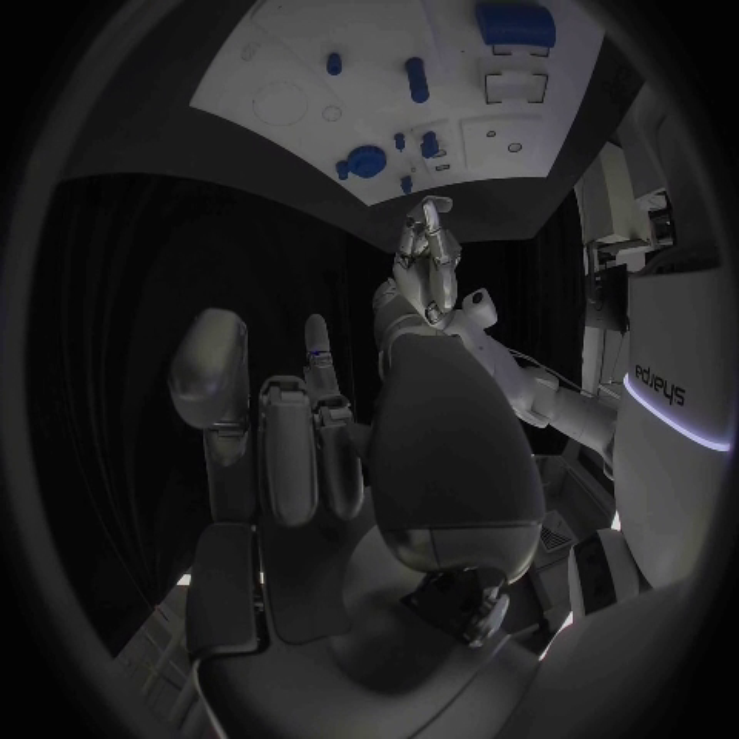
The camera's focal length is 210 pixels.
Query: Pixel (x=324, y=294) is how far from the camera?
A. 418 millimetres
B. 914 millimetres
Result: B.
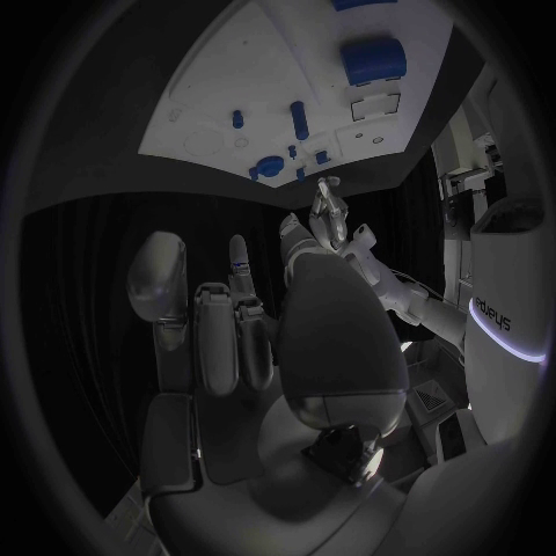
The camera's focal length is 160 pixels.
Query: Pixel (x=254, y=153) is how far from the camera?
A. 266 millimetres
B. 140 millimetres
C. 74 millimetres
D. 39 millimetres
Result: A.
